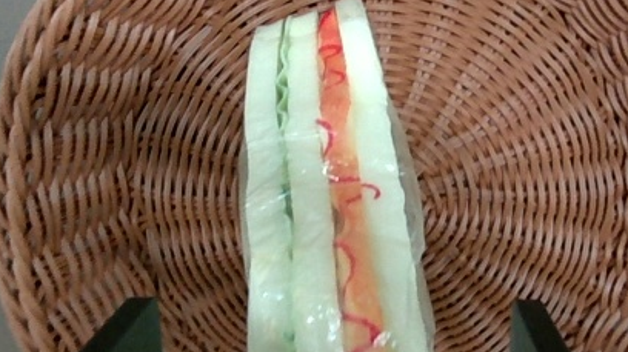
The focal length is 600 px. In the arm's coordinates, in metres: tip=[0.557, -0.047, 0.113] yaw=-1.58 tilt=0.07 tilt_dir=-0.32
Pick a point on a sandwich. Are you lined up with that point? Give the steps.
Sandwich: pixel (333, 249)
Spot straight below the gripper: (340, 309)
Gap right in the image ≈ -0.002 m
Gap up in the image ≈ 0.015 m
Image right, in the arm's axes = (cos(yaw), sin(yaw)) = (cos(-1.58), sin(-1.58)) = (-0.009, -1.000)
Image up, in the arm's axes = (-sin(yaw), cos(yaw)) = (1.000, -0.009)
Move = gap right · image right + gap up · image up = -0.002 · (-0.009, -1.000) + 0.015 · (1.000, -0.009) = (0.015, 0.002) m
Goal = tip + move = (0.557, -0.047) + (0.015, 0.002) = (0.572, -0.045) m
Distance to move = √(0.015² + 0.002²) = 0.015 m
Lined up (within 0.02 m)? 0.015 < 0.02, so yes
